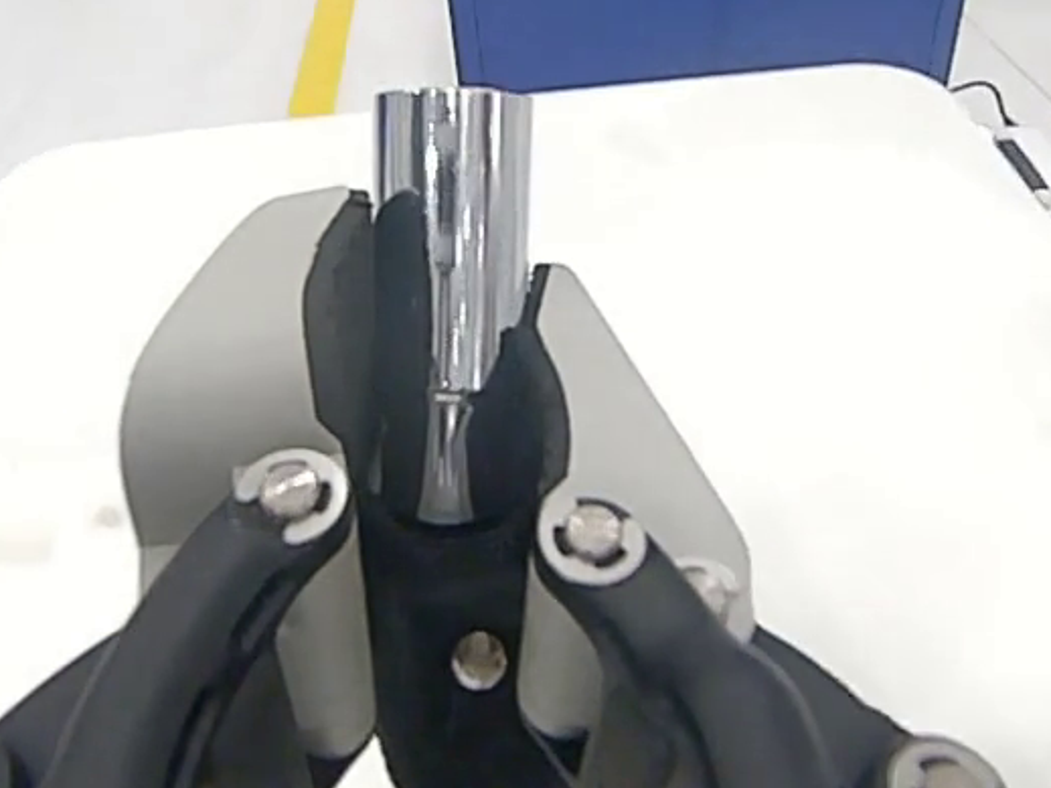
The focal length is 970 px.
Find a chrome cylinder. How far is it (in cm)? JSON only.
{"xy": [450, 152], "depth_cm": 11.5}
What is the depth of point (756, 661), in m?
0.079
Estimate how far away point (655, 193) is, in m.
0.531
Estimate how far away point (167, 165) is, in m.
0.630
